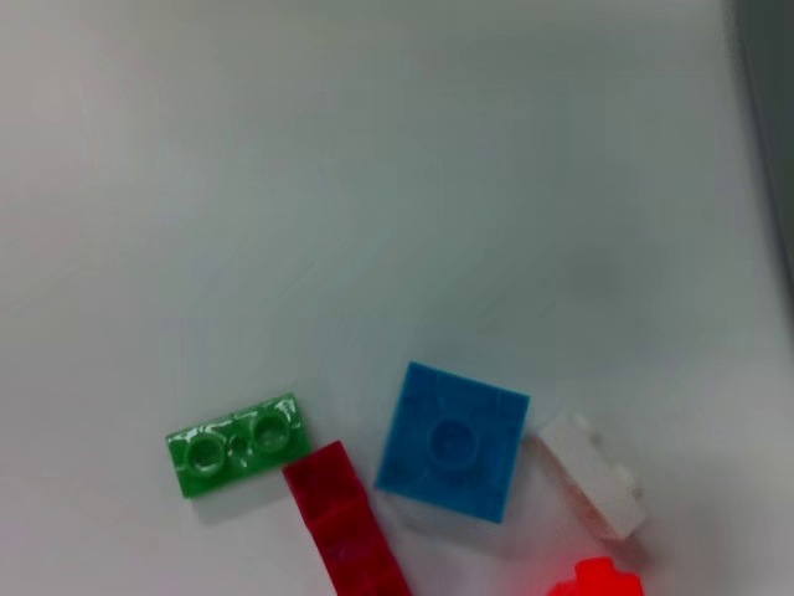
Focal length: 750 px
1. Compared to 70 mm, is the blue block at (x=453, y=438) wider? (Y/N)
N
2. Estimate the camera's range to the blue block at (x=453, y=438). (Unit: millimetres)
184
